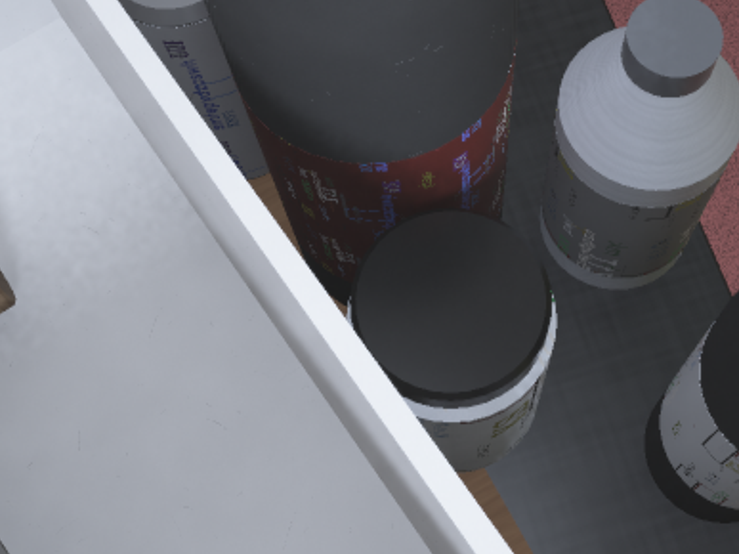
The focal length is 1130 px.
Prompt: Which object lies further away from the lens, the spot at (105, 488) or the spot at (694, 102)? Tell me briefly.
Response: The spot at (105, 488), I'd say.

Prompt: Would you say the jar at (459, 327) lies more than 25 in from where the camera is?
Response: No

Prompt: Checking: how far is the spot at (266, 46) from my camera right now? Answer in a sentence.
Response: The camera is 11.0 in from the spot at (266, 46).

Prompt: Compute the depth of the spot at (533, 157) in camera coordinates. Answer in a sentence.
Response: It's roughly 19.6 in from the lens.

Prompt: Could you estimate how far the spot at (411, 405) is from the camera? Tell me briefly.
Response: Roughly 14.0 in from the viewpoint.

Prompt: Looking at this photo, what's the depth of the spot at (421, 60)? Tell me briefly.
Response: Somewhere near 11.0 in.

